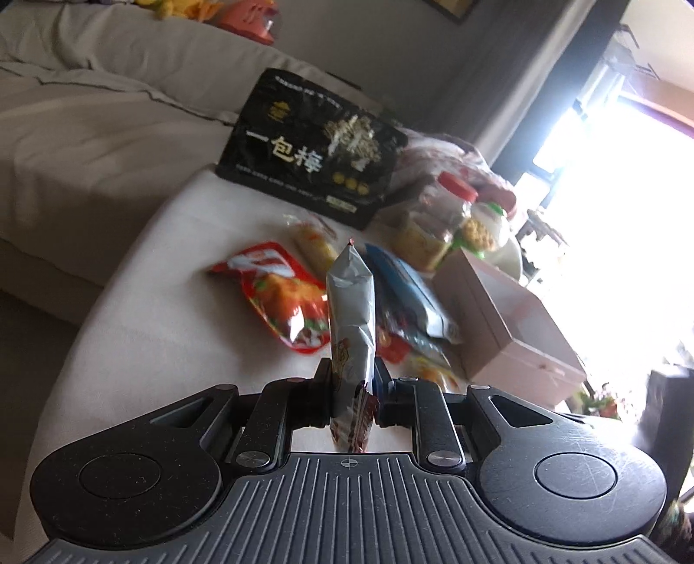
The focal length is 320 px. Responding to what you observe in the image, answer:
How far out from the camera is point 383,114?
0.969 metres

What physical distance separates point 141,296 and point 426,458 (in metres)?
0.212

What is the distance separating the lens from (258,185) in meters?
0.403

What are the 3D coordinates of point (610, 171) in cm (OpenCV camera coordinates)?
(221.1, -96.2, 192.3)

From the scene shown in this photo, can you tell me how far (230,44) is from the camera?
738mm

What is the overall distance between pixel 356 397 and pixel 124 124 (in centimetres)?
72.2

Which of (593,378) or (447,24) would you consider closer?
(447,24)

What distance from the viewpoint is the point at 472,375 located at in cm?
32.1

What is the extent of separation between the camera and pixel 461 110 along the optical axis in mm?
928

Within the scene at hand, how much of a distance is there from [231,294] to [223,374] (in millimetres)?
78

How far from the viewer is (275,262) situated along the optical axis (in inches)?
10.87

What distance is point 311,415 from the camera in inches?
3.74

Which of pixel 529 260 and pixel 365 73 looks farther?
pixel 529 260

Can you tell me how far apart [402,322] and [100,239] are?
485 millimetres

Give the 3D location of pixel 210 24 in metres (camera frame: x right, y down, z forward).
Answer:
(-0.466, -0.886, 0.752)

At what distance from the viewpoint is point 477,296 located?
367 mm

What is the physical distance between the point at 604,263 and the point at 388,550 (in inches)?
110.26

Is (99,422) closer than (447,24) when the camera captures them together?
Yes

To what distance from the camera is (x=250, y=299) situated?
232 millimetres

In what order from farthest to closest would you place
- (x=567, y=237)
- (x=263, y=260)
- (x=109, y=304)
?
(x=567, y=237) > (x=263, y=260) > (x=109, y=304)

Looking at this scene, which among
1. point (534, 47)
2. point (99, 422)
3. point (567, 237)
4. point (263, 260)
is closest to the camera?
point (99, 422)

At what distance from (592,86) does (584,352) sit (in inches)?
74.89

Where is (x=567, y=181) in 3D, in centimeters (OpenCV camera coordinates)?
(200.6, -94.7, 234.3)
